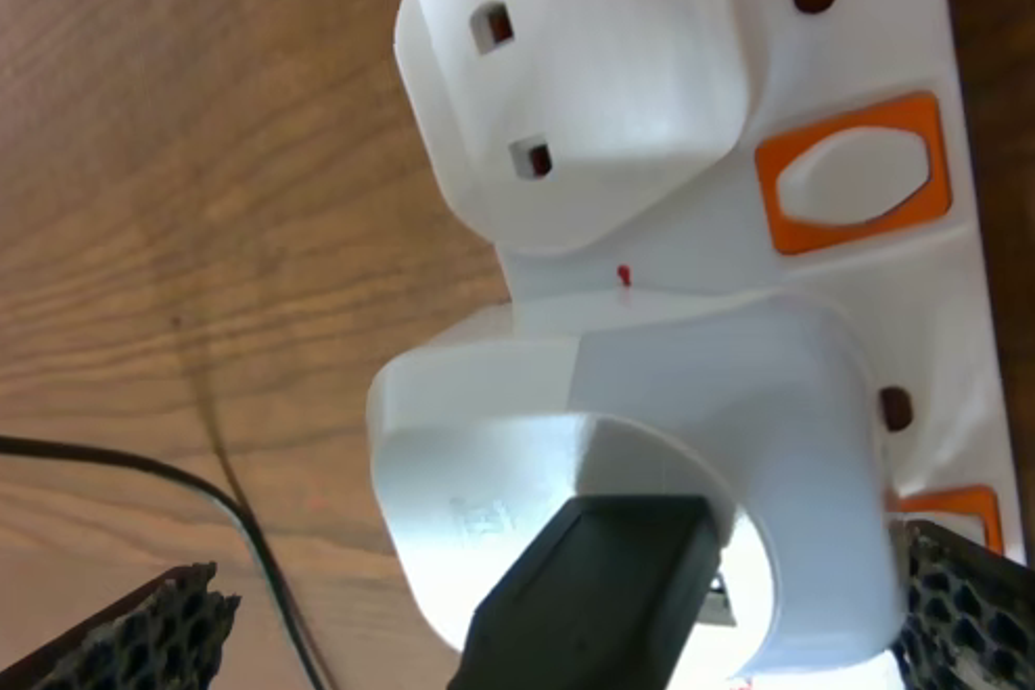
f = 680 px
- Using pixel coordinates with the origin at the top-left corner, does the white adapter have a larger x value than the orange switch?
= no
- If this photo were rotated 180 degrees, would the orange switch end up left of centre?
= yes
